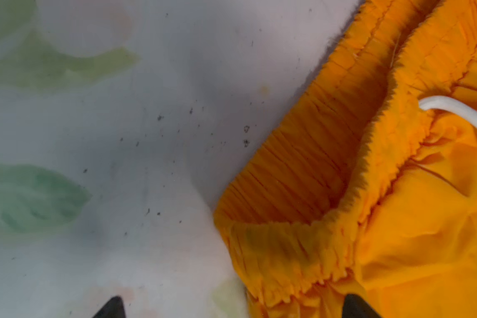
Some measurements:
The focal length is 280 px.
Q1. Along the approach axis, how far is the waistband at (341, 150) ahead of the jaws? Report lengths in mm.
A1. 68 mm along the approach axis.

Q2. Give the lateral move that would center the gripper on the waistband at (341, 150). Report lengths in mm.
A2. Around 59 mm right.

Q3. Identify whether the end effector should move up or down in the wrist image to point at the waistband at (341, 150).
A3. Up in the wrist-cam view.

